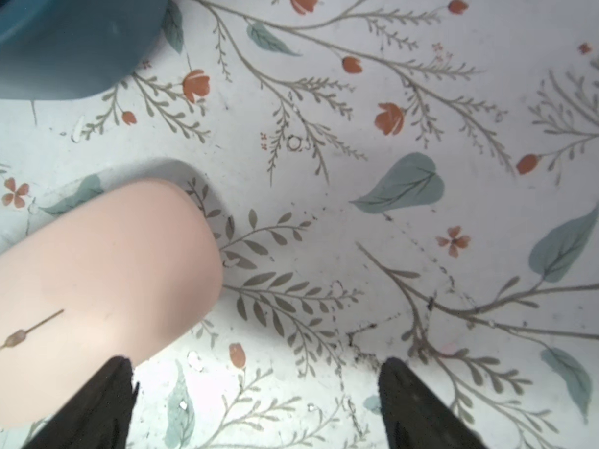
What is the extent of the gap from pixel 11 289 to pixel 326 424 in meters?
0.13

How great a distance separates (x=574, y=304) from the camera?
0.14 m

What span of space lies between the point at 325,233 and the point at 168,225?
61mm

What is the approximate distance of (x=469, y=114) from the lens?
0.13 meters

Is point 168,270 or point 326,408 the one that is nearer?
point 168,270

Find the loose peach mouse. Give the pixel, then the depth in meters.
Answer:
[95, 290], 0.107 meters

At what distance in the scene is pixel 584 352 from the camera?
0.14 meters

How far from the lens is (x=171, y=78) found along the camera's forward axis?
12.4cm

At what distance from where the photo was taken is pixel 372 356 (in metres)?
0.14

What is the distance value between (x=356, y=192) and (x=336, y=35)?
58 millimetres

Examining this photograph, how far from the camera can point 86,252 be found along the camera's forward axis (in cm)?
10.7

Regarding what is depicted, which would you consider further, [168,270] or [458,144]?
[458,144]

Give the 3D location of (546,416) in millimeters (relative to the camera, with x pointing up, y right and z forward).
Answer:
(-66, 90, 143)

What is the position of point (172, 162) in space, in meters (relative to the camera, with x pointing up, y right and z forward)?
(0.024, -0.053, 0.127)

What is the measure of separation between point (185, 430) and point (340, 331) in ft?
0.24

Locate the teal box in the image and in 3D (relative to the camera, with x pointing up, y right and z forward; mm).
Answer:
(74, 32), at (48, -60, 77)

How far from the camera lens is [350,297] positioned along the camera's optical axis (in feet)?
0.45

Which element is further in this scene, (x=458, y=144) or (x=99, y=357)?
(x=458, y=144)

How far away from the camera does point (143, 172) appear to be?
127mm

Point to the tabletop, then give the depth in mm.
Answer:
[450, 107], 133 mm
